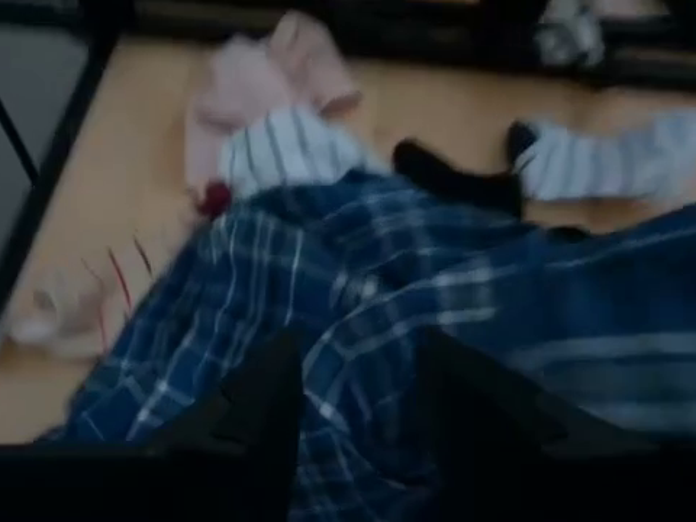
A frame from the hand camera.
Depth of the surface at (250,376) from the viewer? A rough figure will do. 8 centimeters.
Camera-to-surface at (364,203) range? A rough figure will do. 25 centimeters.
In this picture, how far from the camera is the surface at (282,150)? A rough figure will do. 33 centimeters.
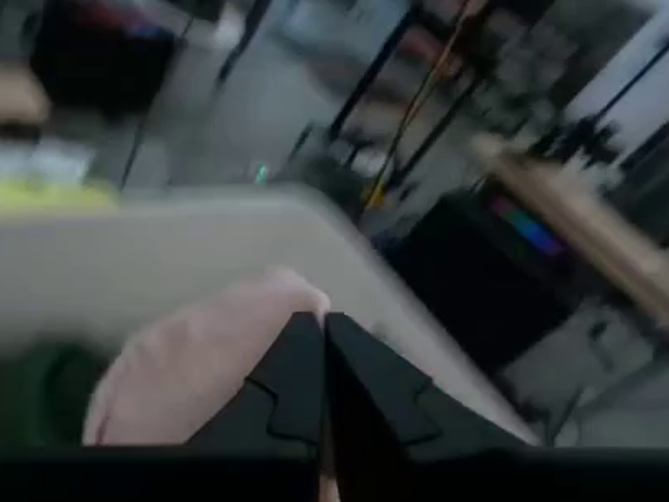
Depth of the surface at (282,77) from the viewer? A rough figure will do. 344 centimeters.
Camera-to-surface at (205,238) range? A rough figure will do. 33 centimeters.
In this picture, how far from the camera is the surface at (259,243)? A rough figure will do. 38 centimeters.
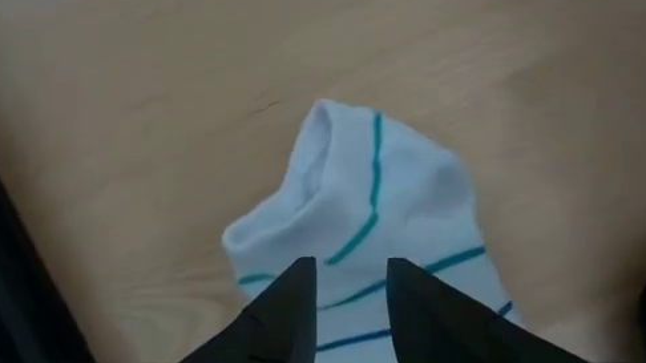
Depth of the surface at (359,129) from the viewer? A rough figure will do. 13 centimeters.
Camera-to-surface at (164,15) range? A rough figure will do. 15 centimeters.
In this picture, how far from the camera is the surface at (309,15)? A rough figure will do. 15 centimeters.
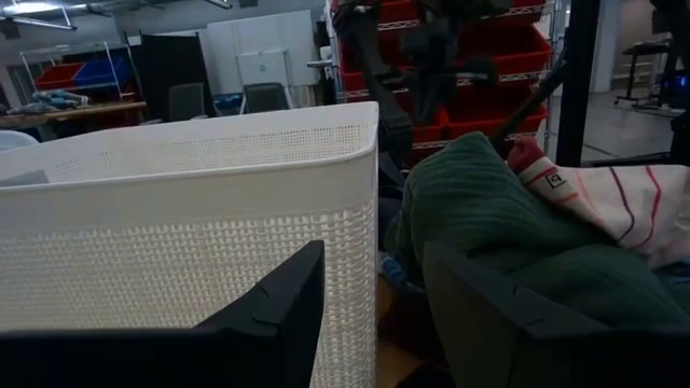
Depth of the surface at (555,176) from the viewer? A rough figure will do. 21 centimeters.
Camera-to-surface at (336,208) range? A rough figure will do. 15 centimeters.
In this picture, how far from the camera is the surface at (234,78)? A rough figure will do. 469 centimeters.
